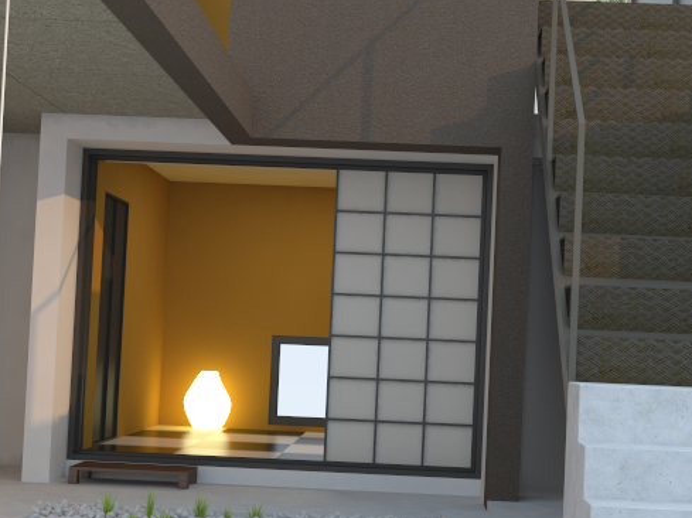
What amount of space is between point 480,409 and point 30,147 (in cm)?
342

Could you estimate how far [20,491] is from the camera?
691cm

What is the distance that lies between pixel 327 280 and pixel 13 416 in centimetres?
318

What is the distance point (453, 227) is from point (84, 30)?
3.11 metres

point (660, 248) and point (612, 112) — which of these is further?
point (612, 112)

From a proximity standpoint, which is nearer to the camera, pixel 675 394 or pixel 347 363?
pixel 675 394

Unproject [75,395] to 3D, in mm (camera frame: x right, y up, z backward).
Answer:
(-1670, -846, -7746)

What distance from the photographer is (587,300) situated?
5253mm

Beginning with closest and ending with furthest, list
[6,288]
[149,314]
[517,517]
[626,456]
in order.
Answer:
[626,456] → [517,517] → [6,288] → [149,314]

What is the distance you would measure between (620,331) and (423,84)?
2.37 m

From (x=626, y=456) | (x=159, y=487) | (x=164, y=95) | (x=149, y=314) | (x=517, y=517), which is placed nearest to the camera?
(x=626, y=456)

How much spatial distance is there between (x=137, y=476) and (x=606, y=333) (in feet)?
11.7

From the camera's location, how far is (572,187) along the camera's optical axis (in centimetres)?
604

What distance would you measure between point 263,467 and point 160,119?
220 cm

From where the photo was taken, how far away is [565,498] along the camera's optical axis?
4915 mm

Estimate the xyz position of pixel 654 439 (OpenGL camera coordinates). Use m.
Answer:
(1.15, -0.67, -4.63)

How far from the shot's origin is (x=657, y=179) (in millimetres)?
6025

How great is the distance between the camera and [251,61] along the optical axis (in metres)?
7.14

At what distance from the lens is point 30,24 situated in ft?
17.5

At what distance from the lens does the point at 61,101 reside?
708 centimetres

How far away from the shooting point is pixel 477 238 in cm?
779

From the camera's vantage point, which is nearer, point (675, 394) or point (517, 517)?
point (675, 394)

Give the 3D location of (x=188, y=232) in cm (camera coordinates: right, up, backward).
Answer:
(-133, 22, -1061)
